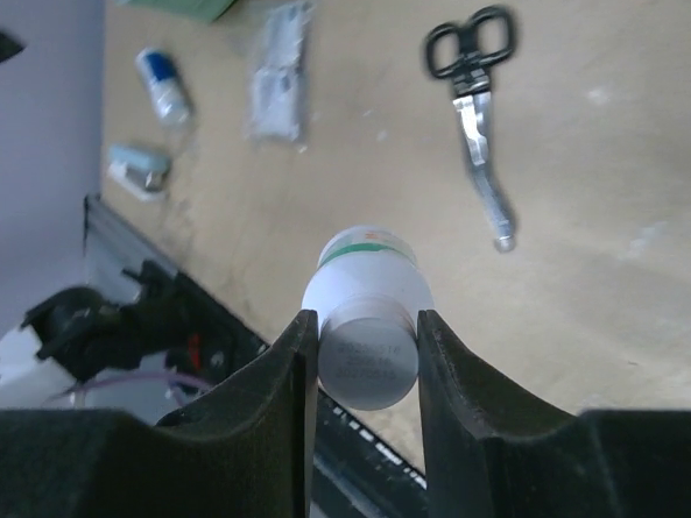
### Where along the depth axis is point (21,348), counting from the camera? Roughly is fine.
approximately 48cm

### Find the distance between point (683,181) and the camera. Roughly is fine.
approximately 24cm

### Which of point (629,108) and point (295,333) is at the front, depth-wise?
point (295,333)

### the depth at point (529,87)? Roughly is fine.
approximately 28cm

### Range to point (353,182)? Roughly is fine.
approximately 39cm

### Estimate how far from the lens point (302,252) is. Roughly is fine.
approximately 45cm

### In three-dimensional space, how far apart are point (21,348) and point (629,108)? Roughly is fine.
approximately 52cm

